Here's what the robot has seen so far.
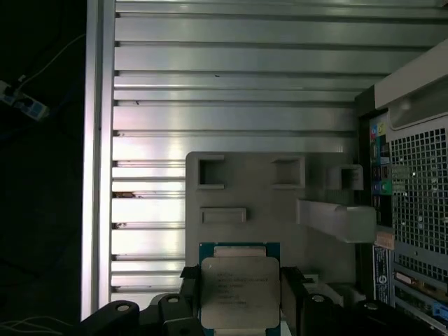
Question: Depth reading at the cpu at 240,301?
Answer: The depth is 142 mm.

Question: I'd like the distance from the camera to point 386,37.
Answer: 377 mm from the camera.

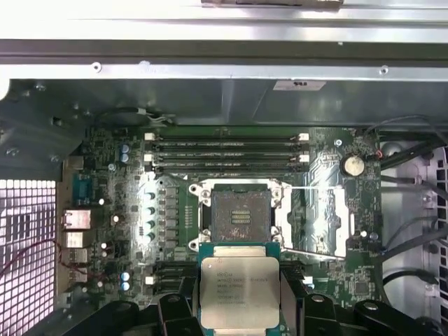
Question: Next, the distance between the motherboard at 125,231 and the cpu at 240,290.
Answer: Best guess: 169 mm.

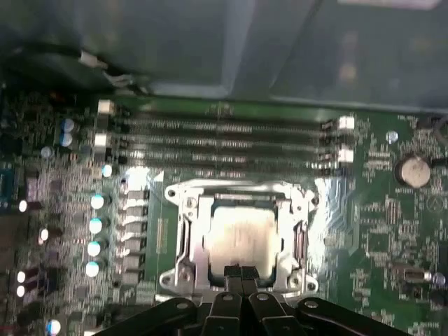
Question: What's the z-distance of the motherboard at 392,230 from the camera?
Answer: It's roughly 187 mm from the lens.

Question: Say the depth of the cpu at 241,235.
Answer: About 174 mm from the camera.

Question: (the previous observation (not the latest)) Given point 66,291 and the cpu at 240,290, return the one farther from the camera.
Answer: Point 66,291 sits farther back.

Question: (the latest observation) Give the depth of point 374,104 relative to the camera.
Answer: I'd say 182 mm.

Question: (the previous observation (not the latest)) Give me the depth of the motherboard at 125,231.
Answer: 276 mm or so.

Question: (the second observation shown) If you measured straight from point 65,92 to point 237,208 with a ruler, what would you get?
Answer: roughly 176 mm

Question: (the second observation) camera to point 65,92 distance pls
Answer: The camera is 181 mm from point 65,92.

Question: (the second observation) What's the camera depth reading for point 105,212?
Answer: Close to 276 mm.

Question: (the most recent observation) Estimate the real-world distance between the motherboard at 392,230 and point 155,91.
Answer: That's roughly 186 mm.

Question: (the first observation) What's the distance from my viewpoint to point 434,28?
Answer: 381 mm from the camera.

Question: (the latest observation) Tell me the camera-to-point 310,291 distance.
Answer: Estimated at 181 mm.

